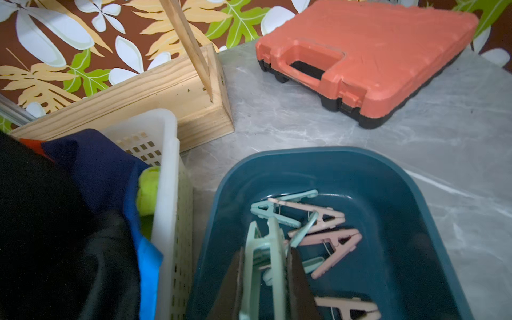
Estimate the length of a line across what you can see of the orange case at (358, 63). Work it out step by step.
Actual size ≈ 27.5 cm
Edges: (256, 53), (438, 71)
Size in pixels = sqrt((438 - 256)^2 + (71 - 53)^2) = 183 px
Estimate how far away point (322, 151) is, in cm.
16.7
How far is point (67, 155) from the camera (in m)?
0.14
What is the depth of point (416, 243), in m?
0.12
